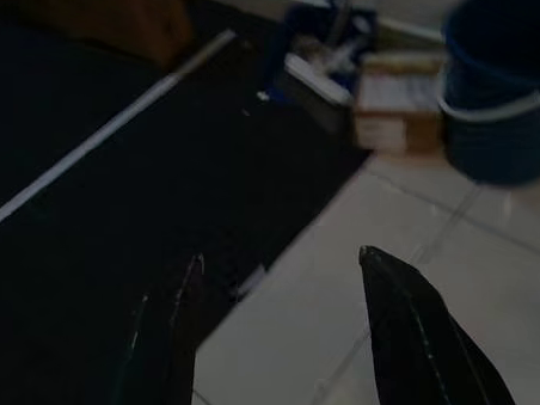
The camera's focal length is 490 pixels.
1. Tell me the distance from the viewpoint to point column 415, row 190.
Somewhere near 96 cm.
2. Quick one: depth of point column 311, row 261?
The depth is 90 cm.
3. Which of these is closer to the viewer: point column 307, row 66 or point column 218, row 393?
Point column 218, row 393 is in front.
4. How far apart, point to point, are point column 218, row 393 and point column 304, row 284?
Estimated: 23 cm.
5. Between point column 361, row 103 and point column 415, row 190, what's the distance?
Approximately 20 cm.
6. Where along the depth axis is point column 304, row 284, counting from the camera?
Somewhere near 87 cm.
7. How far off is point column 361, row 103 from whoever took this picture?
97 cm, roughly.
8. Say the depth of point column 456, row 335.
Roughly 8 cm from the viewpoint.
